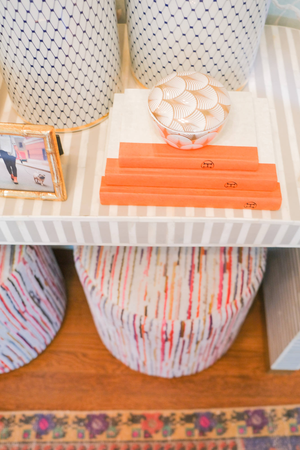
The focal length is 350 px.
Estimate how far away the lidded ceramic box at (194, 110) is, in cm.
58.9
